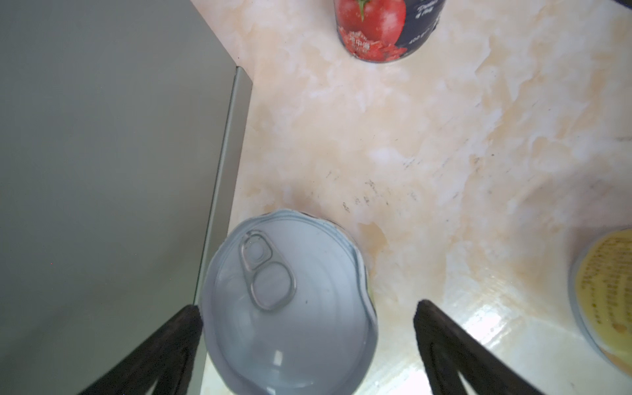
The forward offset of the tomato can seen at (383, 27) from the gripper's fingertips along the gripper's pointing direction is 9.9 centimetres.
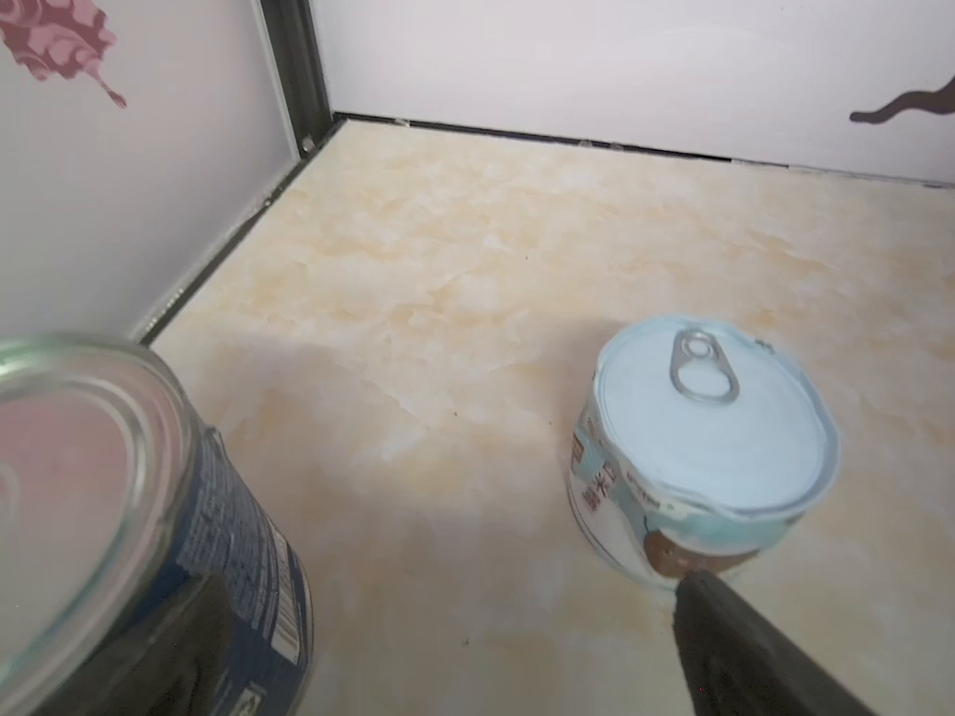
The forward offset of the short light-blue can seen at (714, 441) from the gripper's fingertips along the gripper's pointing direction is 6.0 centimetres.
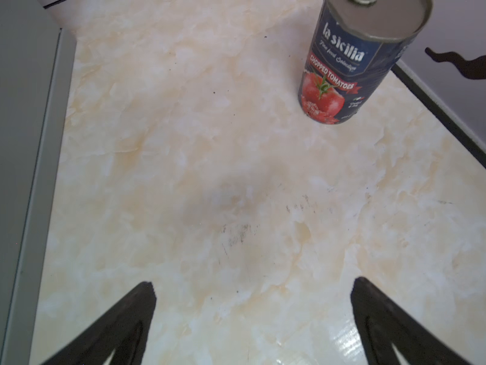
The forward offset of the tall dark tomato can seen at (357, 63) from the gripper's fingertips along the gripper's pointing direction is 11.3 centimetres.
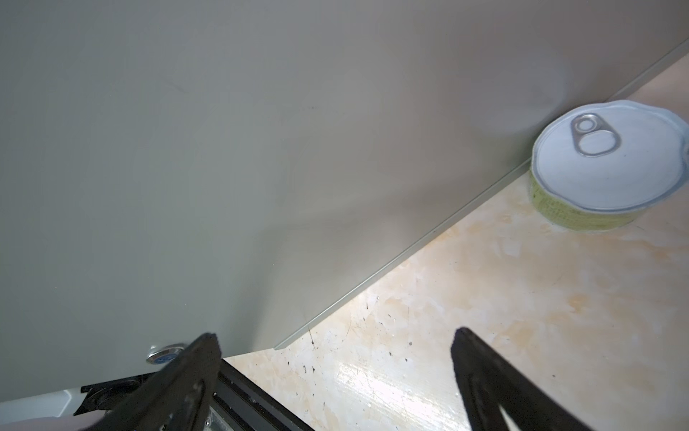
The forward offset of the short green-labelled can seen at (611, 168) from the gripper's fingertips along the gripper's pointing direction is 8.7 centimetres.
